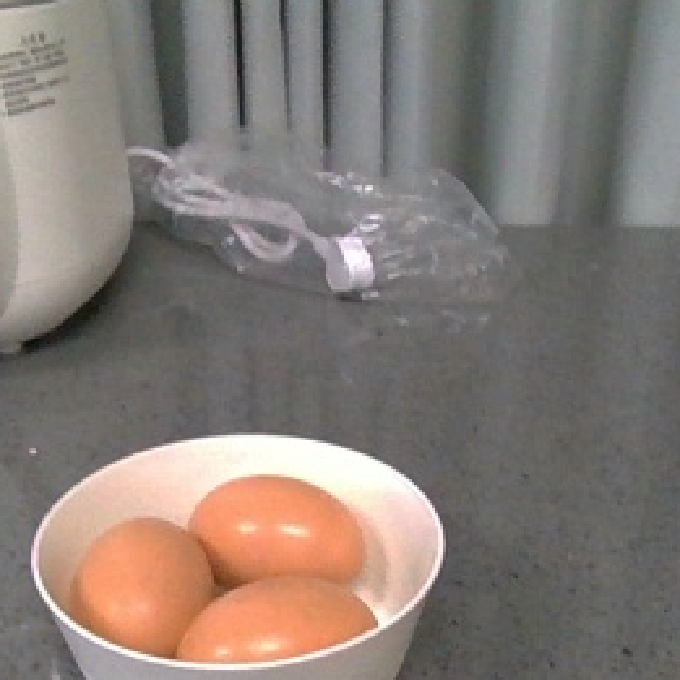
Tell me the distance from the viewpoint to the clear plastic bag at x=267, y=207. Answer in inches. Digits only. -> 25.5
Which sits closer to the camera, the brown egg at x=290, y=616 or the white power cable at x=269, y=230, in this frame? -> brown egg
